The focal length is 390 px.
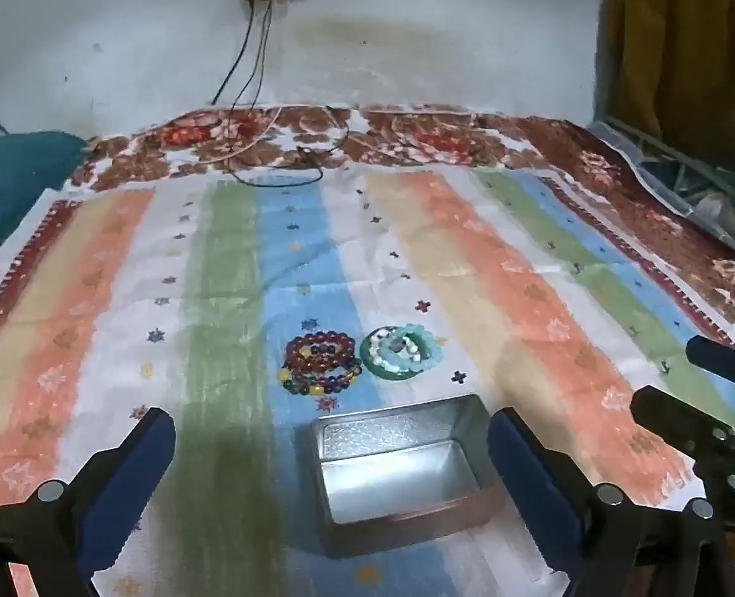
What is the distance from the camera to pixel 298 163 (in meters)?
0.842

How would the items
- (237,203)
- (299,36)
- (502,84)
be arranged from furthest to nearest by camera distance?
(502,84) > (299,36) > (237,203)

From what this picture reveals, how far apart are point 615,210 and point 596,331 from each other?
60.5cm

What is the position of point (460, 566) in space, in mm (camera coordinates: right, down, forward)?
(76, 202, 238)

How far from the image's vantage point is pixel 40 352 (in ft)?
1.153

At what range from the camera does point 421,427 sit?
31.5cm

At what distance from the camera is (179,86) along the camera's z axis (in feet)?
2.826

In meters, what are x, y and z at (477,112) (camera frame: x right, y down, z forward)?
(0.366, -0.597, 1.116)

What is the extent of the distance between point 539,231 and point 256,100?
0.810 meters

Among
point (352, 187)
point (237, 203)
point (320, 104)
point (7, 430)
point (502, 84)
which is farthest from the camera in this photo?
point (502, 84)

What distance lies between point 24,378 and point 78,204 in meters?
0.507

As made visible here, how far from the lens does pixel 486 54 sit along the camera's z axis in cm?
100.2

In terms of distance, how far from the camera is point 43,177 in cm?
63.1

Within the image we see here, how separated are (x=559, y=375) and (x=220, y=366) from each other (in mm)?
386

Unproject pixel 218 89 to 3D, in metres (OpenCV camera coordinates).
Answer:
(-0.397, -0.584, 0.901)

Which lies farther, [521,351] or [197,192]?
[197,192]

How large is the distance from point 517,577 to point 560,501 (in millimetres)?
241

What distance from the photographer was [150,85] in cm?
83.0

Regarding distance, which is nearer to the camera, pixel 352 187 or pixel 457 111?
pixel 352 187

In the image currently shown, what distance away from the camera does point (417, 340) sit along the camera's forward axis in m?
0.442

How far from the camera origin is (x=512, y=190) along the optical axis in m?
0.845

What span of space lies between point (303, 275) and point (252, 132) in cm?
61.6

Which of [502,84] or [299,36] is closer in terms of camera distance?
[299,36]
